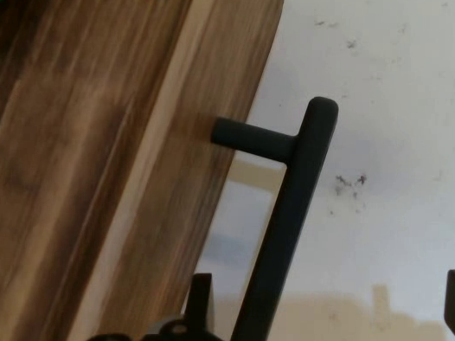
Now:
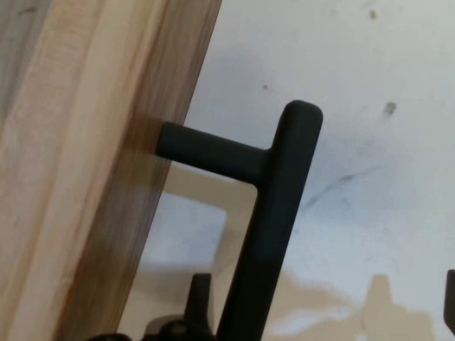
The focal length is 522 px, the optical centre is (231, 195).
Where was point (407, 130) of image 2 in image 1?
out of view
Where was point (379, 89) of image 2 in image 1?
out of view
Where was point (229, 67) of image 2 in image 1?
out of view
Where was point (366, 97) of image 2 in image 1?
out of view
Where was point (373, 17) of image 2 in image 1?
out of view
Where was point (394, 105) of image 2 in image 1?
out of view
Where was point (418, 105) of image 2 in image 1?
out of view
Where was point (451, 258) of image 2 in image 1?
out of view
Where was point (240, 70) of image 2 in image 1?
out of view
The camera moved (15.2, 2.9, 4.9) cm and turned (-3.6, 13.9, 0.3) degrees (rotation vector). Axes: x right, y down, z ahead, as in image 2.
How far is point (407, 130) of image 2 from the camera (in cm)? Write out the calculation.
Match in image 1: out of view, so can't triangulate
Estimated depth ≈ 26.0 cm
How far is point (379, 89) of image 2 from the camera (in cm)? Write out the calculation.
Match in image 1: out of view, so can't triangulate
Estimated depth ≈ 26.3 cm
